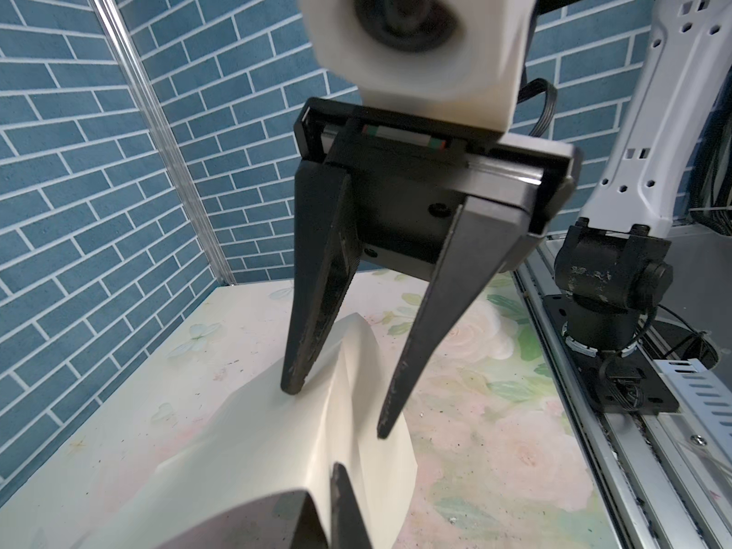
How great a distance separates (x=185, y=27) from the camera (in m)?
0.600

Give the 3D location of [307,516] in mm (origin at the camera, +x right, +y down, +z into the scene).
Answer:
(-14, 54, 68)

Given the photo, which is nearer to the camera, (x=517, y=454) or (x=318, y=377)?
(x=318, y=377)

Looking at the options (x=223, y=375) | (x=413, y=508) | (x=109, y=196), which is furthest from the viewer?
(x=109, y=196)

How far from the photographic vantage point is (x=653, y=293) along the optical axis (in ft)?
1.114

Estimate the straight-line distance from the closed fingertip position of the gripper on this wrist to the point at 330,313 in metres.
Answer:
0.063

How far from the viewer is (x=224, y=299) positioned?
739 mm

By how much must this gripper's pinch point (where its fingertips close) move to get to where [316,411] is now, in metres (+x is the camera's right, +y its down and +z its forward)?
(-0.003, -0.016, 0.008)

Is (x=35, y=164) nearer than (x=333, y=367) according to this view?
No

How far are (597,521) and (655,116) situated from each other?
0.337 metres

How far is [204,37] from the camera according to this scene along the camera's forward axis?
60.4cm

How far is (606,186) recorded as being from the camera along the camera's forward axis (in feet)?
1.164

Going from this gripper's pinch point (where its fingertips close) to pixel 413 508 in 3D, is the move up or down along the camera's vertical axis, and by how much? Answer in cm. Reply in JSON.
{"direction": "down", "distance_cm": 15.5}

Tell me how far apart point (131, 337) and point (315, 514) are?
0.701m

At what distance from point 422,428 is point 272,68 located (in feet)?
2.138

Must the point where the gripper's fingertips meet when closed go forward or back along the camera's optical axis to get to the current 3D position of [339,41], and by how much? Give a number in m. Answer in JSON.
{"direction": "back", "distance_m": 0.018}

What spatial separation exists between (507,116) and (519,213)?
0.097ft

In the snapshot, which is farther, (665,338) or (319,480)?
(665,338)

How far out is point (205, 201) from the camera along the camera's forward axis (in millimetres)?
768

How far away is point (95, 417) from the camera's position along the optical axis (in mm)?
456

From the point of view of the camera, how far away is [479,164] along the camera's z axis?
0.113 meters

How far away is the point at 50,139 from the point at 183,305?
0.384 metres

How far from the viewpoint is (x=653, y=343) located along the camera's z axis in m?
0.432

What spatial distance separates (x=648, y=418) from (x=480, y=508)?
0.199 m

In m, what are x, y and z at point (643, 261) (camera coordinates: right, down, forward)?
(0.262, -0.009, 0.336)

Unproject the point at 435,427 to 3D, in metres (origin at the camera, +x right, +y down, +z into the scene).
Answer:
(0.079, 0.170, 0.362)

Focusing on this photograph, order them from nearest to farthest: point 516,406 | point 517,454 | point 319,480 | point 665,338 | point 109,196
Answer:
point 319,480
point 517,454
point 516,406
point 665,338
point 109,196
